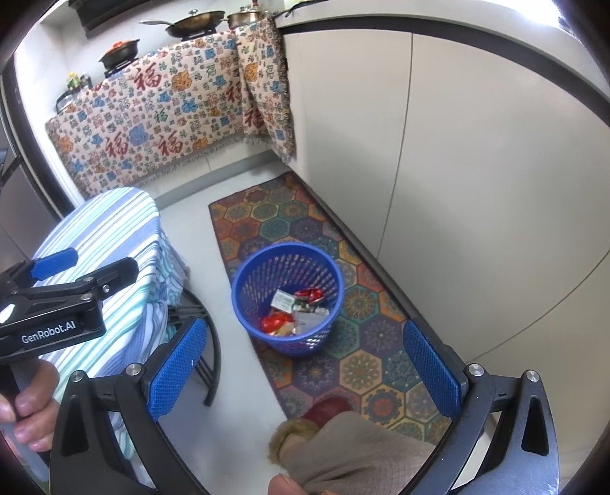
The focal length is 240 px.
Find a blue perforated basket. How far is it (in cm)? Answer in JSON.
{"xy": [248, 301], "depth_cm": 63.7}
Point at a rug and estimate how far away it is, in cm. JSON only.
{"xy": [366, 343], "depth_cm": 67.9}
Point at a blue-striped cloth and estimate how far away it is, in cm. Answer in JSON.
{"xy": [107, 236], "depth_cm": 38.9}
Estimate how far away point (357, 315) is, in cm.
74.0
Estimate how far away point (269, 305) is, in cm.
73.5
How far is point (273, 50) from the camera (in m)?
0.591
